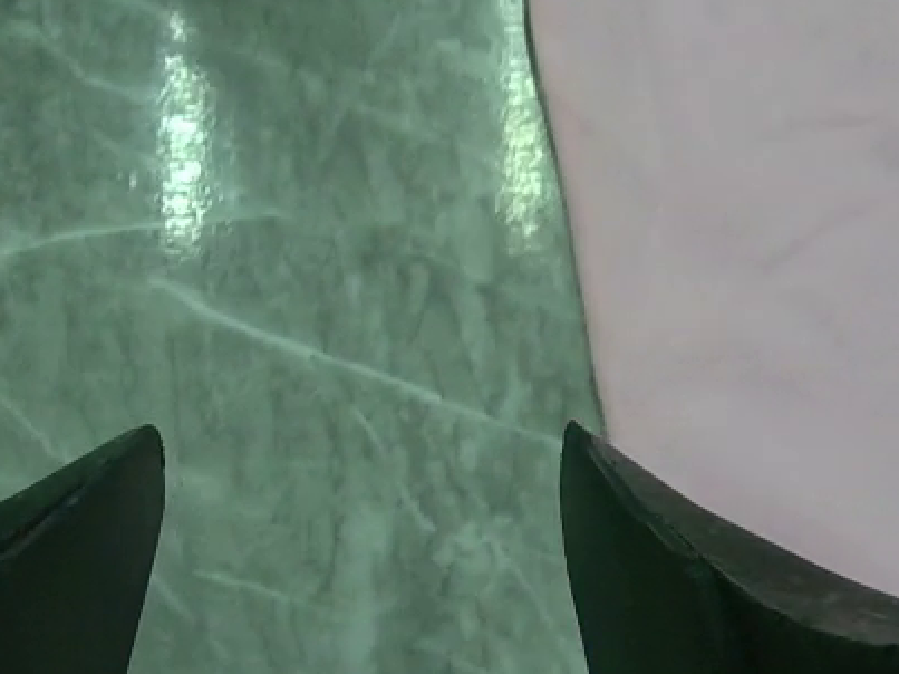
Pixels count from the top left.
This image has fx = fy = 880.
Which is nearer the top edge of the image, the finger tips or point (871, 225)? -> Point (871, 225) is nearer the top of the image than the finger tips.
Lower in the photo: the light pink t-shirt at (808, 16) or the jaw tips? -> In the photo, the jaw tips appear lower than the light pink t-shirt at (808, 16).
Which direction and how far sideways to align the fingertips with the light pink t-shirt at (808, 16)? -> Should be 138 mm right.
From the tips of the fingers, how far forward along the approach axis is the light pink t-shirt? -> 177 mm.
